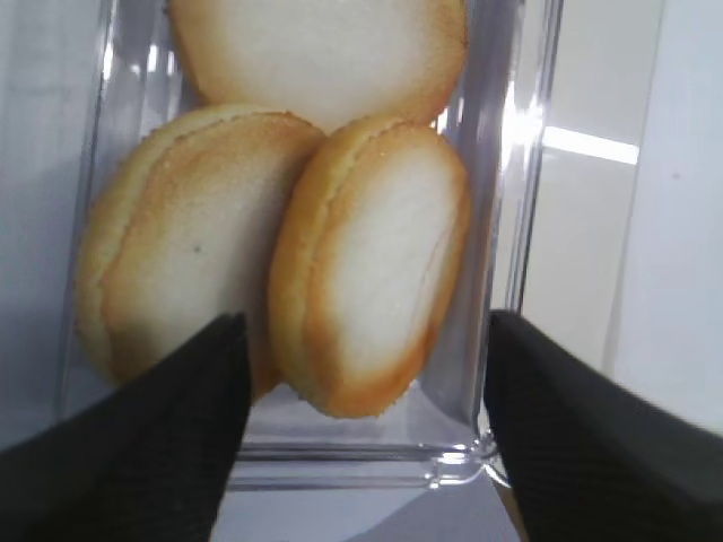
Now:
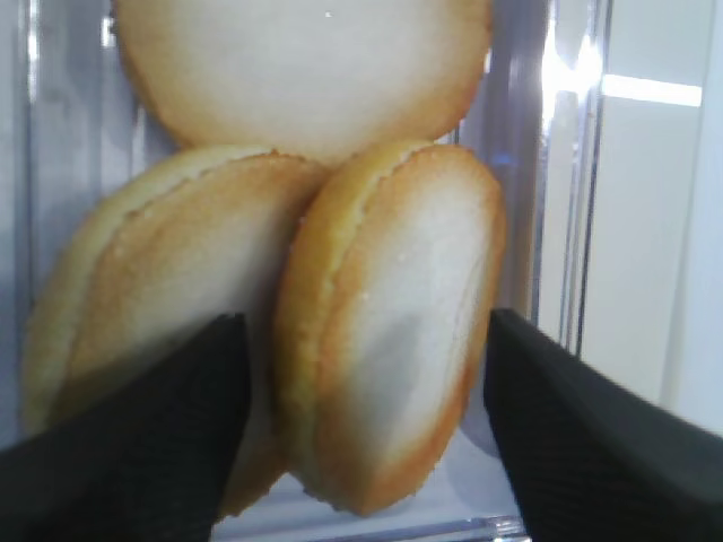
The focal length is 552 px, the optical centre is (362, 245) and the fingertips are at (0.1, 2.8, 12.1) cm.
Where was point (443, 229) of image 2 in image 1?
[417, 193]
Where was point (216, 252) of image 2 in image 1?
[237, 183]
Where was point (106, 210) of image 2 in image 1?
[160, 134]
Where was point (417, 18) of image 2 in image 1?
[409, 29]
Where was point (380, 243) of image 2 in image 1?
[365, 187]
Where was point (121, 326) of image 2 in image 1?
[162, 224]
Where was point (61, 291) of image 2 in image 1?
[121, 188]
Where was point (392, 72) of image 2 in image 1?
[385, 70]
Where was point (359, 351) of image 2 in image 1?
[342, 270]
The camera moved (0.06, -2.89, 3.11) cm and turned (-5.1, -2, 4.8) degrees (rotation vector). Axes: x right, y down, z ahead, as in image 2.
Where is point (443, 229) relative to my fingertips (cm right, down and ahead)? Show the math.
In image 1: (417, 193)
Lens distortion: small
Corrected for the turn = (417, 193) rotated by (5.1, 2, -4.8) degrees = (431, 137)
Parallax in y = 137 - 229 = -92 px
Pixels from centre = 137 - 245 = -108 px
Depth = (focal length * move down - pixels from centre * move ahead) / parallax = (552 * (-2.89) - (-108) * 3.11) / (-92) = (-1595.28 - (-335.88)) / (-92) = -1259.4 / (-92) = 13.7 cm
Right of the camera = (x - centre x) * depth / focal length = (443 - 362) * 13.7 / 552 = 2.0 cm
Down from the camera = (y - centre y) * depth / focal length = (229 - 245) * 13.7 / 552 = -0.4 cm
From the fingertips = (right, down, depth) - fingertips = (2.0, -0.4, 13.7) - (0.1, 2.8, 12.1) = (1.9, -3.2, 1.6) cm
Would closing now pinch that exact spot? no
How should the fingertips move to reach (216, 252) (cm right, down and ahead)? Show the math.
In image 1: (237, 183)
Lens distortion: small
Corrected for the turn = (237, 183) rotated by (5.1, 2, -4.8) degrees = (249, 143)
Parallax in y = 143 - 252 = -109 px
Pixels from centre = 143 - 245 = -102 px
Depth = (focal length * move down - pixels from centre * move ahead) / parallax = (552 * (-2.89) - (-102) * 3.11) / (-109) = (-1595.28 - (-317.22)) / (-109) = -1278.06 / (-109) = 11.7 cm
Right of the camera = (x - centre x) * depth / focal length = (216 - 362) * 11.7 / 552 = -3.1 cm
Down from the camera = (y - centre y) * depth / focal length = (252 - 245) * 11.7 / 552 = 0.1 cm
From the fingertips = (right, down, depth) - fingertips = (-3.1, 0.1, 11.7) - (0.1, 2.8, 12.1) = (-3.2, -2.7, -0.4) cm
Would closing now pinch that exact spot? no
